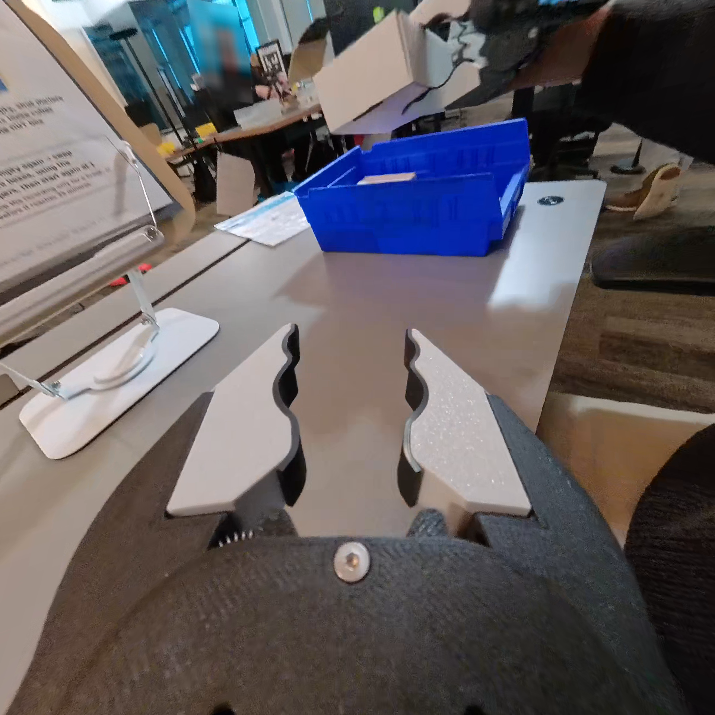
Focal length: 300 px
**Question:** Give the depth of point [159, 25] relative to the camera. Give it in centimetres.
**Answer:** 449.0 cm

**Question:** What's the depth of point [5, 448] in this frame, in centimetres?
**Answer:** 33.8 cm

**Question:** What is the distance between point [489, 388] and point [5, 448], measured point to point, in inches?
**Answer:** 20.5 in

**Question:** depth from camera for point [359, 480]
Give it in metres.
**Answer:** 0.222 m

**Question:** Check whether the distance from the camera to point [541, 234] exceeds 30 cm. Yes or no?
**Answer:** yes

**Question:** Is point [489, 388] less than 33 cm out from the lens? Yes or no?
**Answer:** yes

